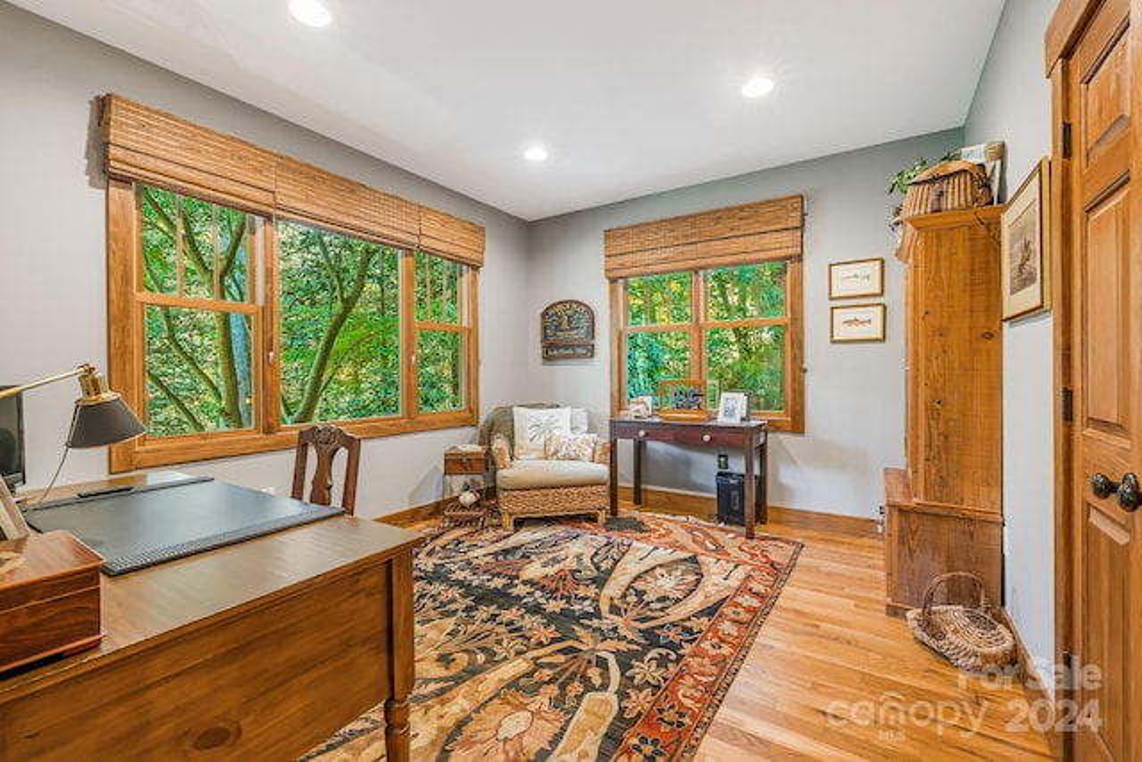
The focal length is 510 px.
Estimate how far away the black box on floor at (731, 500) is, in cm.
377.1
